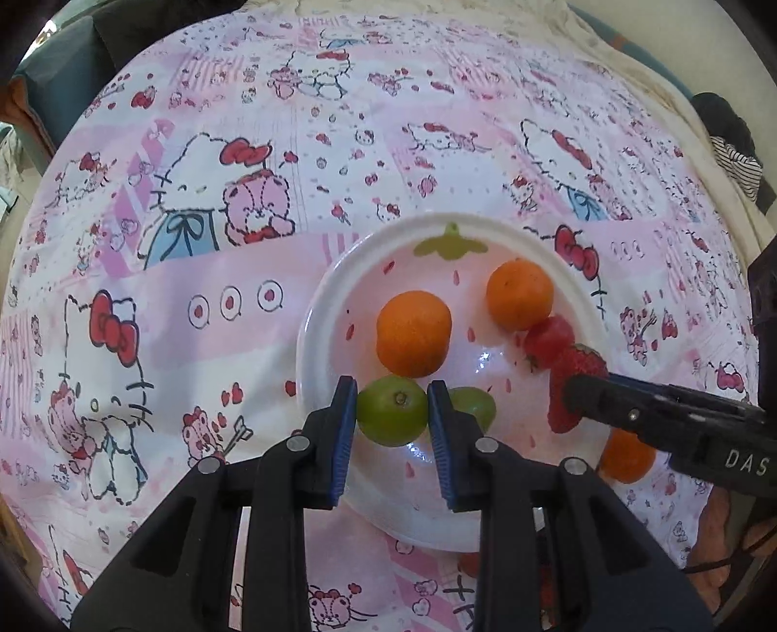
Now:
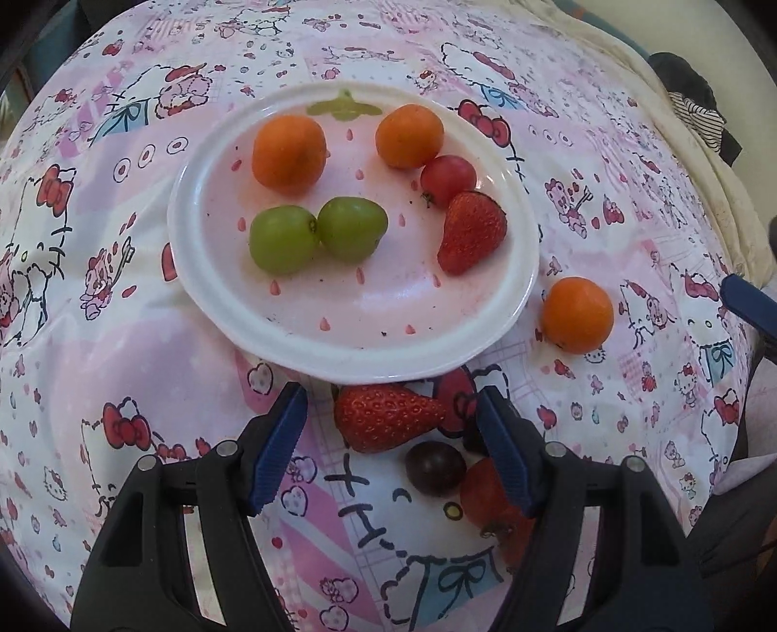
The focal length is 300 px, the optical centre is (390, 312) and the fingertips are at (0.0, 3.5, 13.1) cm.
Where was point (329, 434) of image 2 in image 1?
[447, 564]
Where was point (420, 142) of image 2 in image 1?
[535, 314]
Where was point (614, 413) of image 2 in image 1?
[641, 518]
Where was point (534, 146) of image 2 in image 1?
[616, 272]
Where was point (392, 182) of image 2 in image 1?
[500, 341]
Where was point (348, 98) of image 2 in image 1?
[455, 233]
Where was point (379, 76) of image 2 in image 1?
[476, 187]
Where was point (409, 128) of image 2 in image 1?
[528, 302]
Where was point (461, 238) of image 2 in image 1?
[562, 406]
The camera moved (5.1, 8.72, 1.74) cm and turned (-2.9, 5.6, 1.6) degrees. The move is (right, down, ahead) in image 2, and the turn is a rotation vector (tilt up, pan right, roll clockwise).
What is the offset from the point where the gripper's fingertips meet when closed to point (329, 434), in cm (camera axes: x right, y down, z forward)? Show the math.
In image 1: (447, 564)
Lens distortion: too large to triangulate
Depth: about 11.7 cm
Right of the camera: about -2.6 cm
Down from the camera: about 5.1 cm
From the fingertips = (right, down, depth) - fingertips = (-2.6, 5.1, 11.7) - (0.0, 3.5, 13.1) = (-2.6, 1.6, -1.4) cm
Between the fingers? maybe
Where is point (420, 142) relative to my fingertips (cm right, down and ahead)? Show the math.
In image 1: (535, 314)
Lens distortion: too large to triangulate
Depth: about 14.9 cm
Right of the camera: about 1.7 cm
Down from the camera: about -9.6 cm
From the fingertips = (right, down, depth) - fingertips = (1.7, -9.6, 14.9) - (0.0, 3.5, 13.1) = (1.7, -13.1, 1.8) cm
Between the fingers? no
